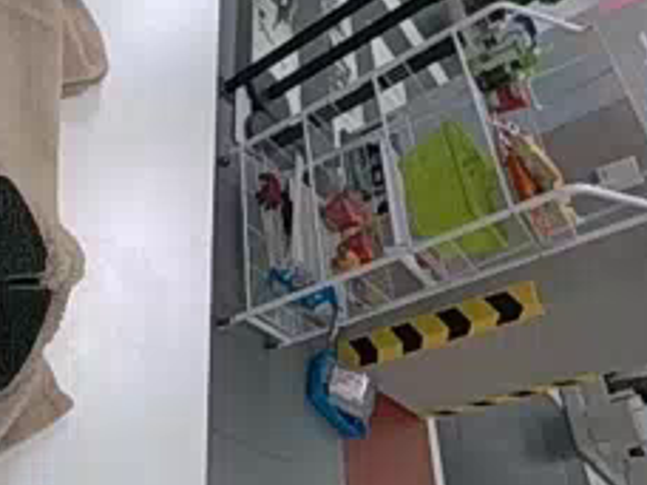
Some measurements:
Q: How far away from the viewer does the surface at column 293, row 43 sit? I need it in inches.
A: 95.6 in
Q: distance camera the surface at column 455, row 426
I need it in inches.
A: 136.6 in
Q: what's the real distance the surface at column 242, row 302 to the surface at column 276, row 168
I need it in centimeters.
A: 57.6 cm
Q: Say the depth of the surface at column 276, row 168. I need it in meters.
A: 2.380 m
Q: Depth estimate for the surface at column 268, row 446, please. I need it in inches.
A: 75.0 in
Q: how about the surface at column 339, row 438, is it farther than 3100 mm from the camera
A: No
